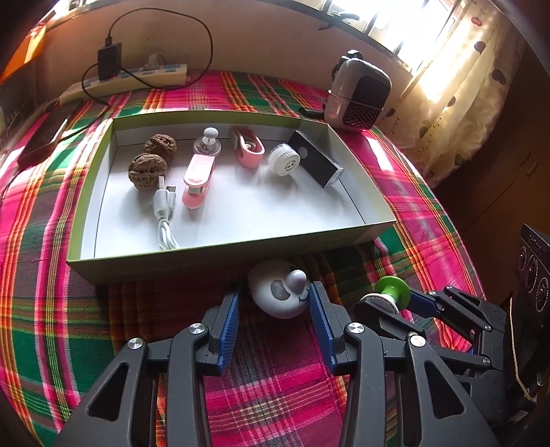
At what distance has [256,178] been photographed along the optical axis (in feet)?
0.618

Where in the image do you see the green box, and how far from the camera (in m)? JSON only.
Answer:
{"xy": [220, 260], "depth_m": 0.117}

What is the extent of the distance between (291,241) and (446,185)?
87.5cm

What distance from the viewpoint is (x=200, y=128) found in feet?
0.605

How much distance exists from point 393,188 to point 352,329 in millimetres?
262

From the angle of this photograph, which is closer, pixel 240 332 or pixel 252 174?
pixel 240 332

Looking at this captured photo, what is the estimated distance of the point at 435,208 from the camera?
0.301 metres

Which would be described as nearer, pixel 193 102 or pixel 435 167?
pixel 193 102

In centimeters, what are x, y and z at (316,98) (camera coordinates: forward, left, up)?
(40.0, -9.3, 30.3)

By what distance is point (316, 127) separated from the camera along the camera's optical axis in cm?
22.9

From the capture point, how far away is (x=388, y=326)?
11.2 cm

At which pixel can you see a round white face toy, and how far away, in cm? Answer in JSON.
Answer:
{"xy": [279, 292], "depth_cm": 11.5}

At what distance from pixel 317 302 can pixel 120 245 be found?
129 millimetres

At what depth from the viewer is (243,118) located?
191mm

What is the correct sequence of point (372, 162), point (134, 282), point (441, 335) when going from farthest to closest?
point (372, 162)
point (441, 335)
point (134, 282)

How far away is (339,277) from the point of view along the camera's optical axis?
15.8 centimetres

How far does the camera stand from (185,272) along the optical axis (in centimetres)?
11.7

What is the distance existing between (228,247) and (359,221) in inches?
5.67

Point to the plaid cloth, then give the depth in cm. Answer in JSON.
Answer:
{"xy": [268, 385], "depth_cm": 10.3}

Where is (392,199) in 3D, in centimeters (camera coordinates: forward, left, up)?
(25.3, -15.8, 4.7)
